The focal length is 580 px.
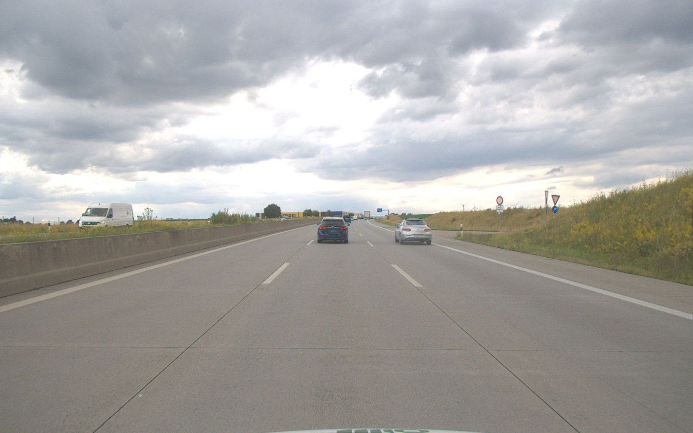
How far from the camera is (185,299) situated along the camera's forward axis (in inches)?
421

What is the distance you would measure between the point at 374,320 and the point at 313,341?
180 centimetres

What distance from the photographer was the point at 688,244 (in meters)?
20.3

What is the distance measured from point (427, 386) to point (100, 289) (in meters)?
8.79

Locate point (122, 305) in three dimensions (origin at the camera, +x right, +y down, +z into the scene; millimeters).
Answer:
(-3925, 1506, 9960)

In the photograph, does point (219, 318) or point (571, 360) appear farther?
point (219, 318)

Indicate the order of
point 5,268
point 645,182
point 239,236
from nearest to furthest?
point 5,268
point 645,182
point 239,236

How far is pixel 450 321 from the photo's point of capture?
8738 millimetres

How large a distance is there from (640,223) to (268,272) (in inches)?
687

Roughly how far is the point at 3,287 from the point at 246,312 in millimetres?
4821

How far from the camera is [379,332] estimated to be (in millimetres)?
7861

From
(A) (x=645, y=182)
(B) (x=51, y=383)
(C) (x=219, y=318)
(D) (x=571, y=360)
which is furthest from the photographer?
(A) (x=645, y=182)

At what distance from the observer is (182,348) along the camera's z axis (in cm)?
676

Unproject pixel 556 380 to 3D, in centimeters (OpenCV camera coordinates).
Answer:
(196, 153, 558)

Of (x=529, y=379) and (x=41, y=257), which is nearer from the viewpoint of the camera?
(x=529, y=379)

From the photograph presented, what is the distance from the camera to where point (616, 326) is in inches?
337

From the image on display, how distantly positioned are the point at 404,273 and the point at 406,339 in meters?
8.60

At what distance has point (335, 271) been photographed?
54.1ft

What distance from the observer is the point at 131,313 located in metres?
9.12

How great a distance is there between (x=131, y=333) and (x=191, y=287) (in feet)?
16.4

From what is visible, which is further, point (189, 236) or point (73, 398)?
point (189, 236)

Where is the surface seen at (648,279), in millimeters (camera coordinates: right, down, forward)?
(7727, 1640, 15210)

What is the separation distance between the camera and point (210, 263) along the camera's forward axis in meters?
18.5
